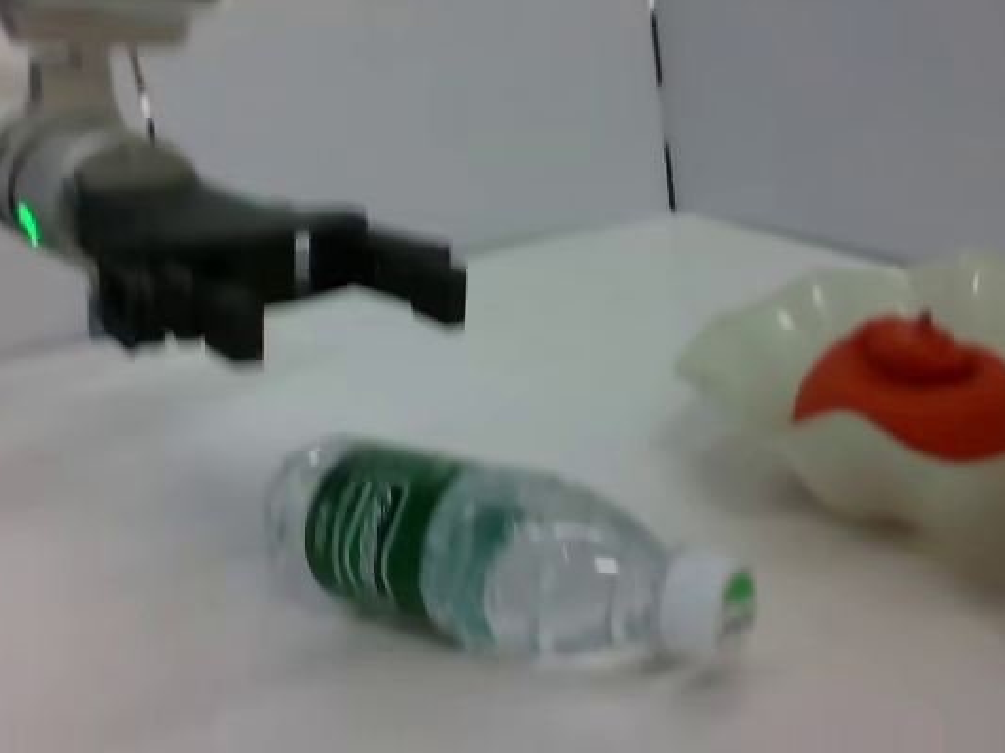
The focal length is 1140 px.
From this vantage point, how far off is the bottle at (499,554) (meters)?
Roughly 0.359 meters from the viewpoint.
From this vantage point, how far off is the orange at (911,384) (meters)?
Roughly 0.430 meters from the viewpoint.
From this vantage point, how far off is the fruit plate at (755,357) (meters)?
Roughly 0.508 meters from the viewpoint.
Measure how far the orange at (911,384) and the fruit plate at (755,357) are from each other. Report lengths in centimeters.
approx 8.7 centimeters
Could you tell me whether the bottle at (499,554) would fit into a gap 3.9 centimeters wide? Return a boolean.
False
